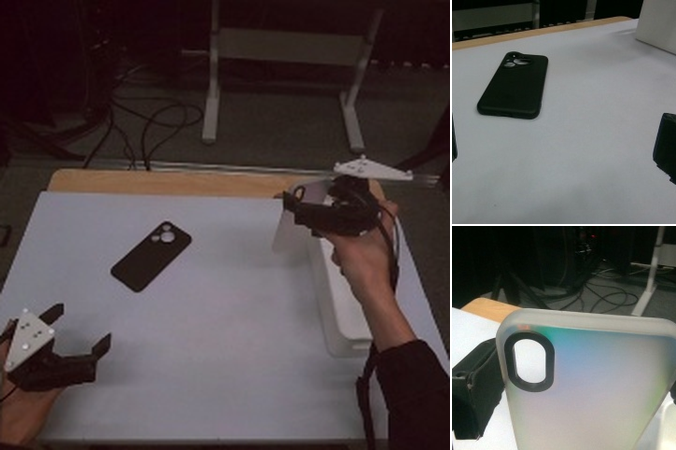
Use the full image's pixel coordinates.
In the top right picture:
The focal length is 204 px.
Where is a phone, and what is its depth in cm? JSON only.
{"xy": [514, 85], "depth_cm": 28.1}
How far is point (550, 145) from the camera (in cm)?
21.3
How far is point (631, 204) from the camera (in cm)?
16.5
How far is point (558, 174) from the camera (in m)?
0.19
